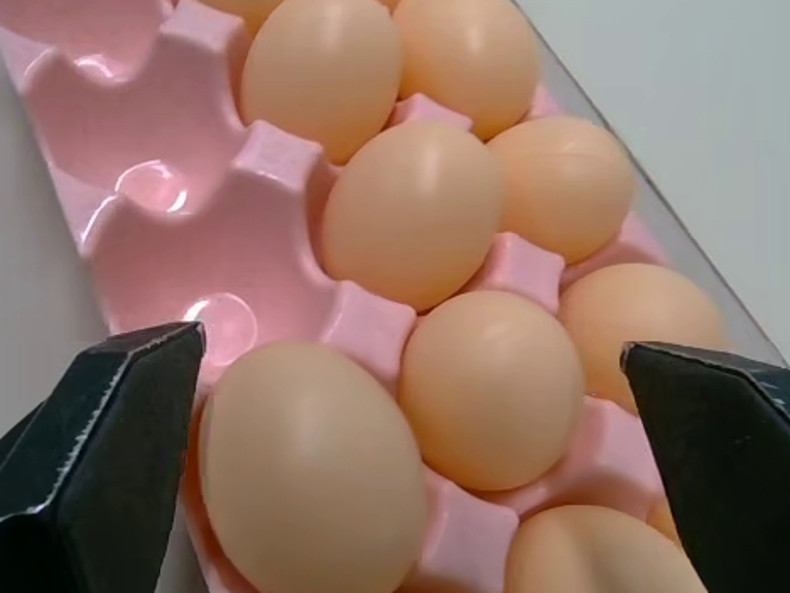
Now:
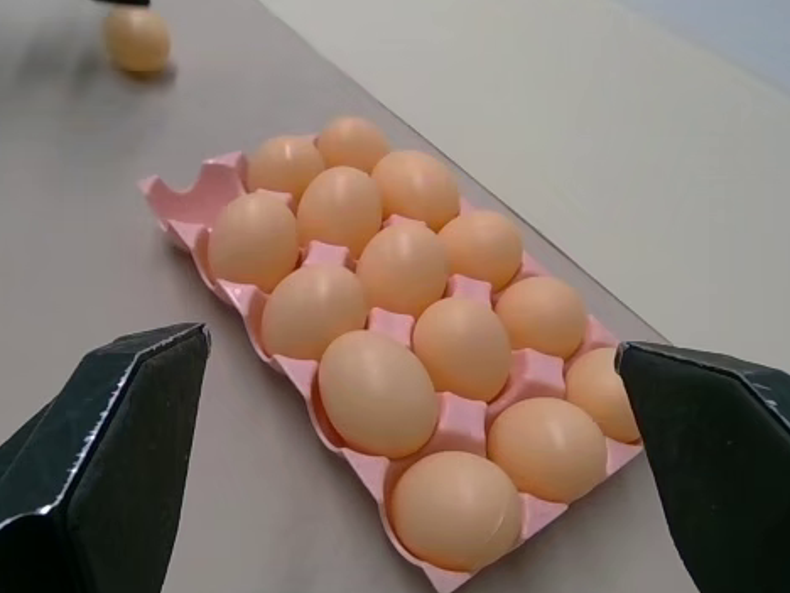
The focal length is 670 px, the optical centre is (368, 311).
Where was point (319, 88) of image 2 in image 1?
out of view
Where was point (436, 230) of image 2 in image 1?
[486, 139]
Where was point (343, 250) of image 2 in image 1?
[313, 150]
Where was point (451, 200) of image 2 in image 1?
[523, 86]
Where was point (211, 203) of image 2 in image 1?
[106, 12]
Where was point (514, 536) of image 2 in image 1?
out of view
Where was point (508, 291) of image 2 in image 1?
[593, 276]
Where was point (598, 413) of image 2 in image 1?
hidden
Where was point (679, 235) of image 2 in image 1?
out of view
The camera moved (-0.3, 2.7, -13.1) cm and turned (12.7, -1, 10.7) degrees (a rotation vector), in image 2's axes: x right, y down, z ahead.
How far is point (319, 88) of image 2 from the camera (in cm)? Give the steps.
Same point in image 1: out of view, so can't triangulate
Estimated depth ~ 46.0 cm
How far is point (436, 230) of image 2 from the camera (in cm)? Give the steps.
Same point in image 1: (486, 139)
Lens distortion: small
Corrected for the turn = (486, 139) rotated by (-12.7, 1, -10.7) degrees = (474, 271)
Shift in y = 271 - 230 = 41 px
Pixels from centre = 271 - 311 = -40 px
Depth = (focal length * move down - pixels from centre * move ahead) / shift = (670 * 2.7 - (-40) * (-13.1)) / 41 = (1809 - 524) / 41 = 1285 / 41 = 31.3 cm
